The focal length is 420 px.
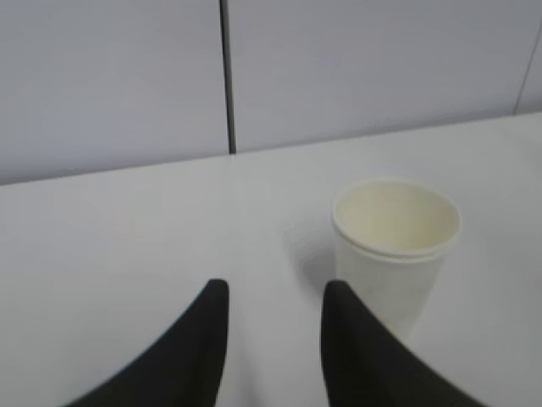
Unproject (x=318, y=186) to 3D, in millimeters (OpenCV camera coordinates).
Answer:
(47, -4, 419)

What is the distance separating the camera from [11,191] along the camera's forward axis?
0.419 metres

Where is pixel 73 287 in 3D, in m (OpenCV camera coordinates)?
(-0.145, 0.071, 0.308)

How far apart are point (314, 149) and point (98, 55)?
0.245m

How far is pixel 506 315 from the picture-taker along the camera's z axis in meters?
0.279

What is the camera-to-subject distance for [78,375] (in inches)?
9.75

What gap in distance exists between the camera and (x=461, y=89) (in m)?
0.521

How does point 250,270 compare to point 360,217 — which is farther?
point 250,270

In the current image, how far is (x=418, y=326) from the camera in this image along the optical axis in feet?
0.896

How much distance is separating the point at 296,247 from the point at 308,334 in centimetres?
8.6

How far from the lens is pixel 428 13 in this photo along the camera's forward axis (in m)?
0.456

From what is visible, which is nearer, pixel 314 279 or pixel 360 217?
pixel 360 217

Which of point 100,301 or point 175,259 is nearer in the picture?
point 100,301

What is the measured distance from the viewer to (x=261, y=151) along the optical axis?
19.50 inches

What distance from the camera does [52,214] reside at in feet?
1.264

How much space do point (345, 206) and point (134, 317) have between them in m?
0.160

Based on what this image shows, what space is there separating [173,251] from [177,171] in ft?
0.431
